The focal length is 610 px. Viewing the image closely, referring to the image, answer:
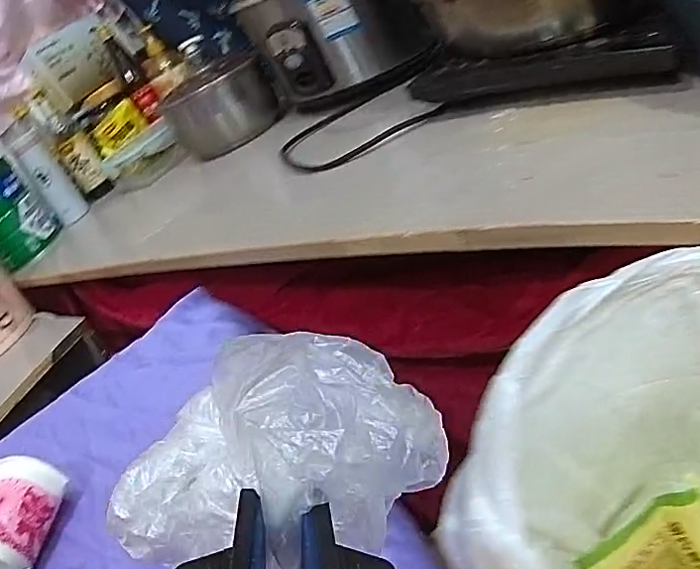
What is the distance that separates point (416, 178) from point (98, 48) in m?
0.994

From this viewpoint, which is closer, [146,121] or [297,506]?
[297,506]

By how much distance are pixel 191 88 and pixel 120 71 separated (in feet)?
1.272

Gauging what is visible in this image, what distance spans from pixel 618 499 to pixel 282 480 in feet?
1.033

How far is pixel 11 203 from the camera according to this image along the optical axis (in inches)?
37.31

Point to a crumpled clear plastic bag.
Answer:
(281, 431)

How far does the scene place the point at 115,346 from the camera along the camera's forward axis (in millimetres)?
848

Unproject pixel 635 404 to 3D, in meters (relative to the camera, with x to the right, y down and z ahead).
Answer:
(0.174, 0.067, 0.339)

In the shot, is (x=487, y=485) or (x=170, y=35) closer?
(x=487, y=485)

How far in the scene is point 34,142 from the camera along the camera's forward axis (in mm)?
987

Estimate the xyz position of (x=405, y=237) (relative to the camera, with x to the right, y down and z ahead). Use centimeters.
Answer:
(4.1, -3.5, 45.2)

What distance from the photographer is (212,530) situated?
122 mm

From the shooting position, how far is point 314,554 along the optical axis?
0.094 metres

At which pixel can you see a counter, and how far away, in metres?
(578, 188), 0.403 metres

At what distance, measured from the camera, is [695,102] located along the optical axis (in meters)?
0.436

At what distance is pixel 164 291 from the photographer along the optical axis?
760 mm

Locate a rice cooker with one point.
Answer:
(310, 9)

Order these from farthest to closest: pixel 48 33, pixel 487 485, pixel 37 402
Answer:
pixel 48 33 → pixel 37 402 → pixel 487 485

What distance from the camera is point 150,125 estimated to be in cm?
106.7

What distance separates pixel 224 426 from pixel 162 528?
1.13 inches
